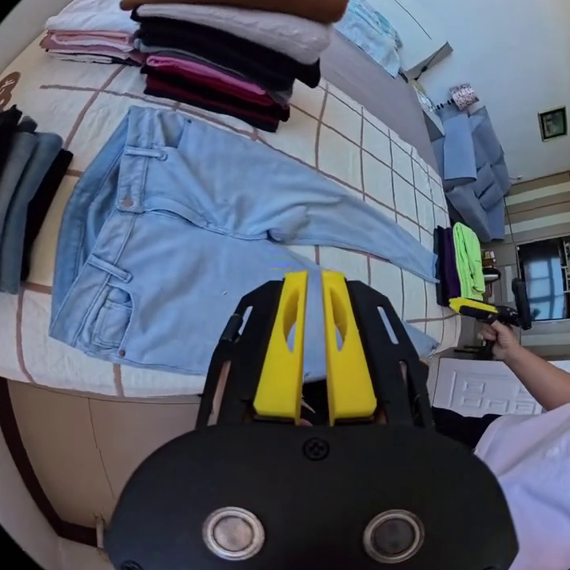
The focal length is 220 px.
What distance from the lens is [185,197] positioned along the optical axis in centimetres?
39.2

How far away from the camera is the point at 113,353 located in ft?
1.015

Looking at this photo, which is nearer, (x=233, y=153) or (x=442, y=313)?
(x=233, y=153)

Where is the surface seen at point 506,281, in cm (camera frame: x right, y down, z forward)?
(401.0, -1.3, 280.8)

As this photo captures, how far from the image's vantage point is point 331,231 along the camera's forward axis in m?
0.588

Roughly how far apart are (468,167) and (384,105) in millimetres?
1495

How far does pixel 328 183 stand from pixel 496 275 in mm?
2836

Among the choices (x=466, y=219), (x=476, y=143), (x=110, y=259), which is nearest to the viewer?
(x=110, y=259)

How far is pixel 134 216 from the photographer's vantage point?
1.149 ft

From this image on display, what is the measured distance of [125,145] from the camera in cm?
30.8

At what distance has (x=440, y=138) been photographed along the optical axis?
1886 millimetres

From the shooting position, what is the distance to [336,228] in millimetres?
601

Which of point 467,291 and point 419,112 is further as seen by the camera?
point 419,112

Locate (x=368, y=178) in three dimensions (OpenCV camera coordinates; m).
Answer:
(0.304, -0.392, 0.729)

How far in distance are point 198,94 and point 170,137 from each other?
0.146 m

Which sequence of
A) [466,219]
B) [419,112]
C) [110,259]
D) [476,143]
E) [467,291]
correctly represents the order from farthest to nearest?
[466,219], [476,143], [419,112], [467,291], [110,259]

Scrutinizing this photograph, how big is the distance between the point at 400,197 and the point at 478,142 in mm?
2628

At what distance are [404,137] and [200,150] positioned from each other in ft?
3.893

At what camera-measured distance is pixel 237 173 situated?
46.6 centimetres

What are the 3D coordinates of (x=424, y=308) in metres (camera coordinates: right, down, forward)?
(0.599, 0.105, 0.843)

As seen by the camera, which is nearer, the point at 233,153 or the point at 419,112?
the point at 233,153

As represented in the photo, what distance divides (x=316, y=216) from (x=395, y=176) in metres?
0.580

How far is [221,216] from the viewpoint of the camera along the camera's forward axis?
1.431 feet
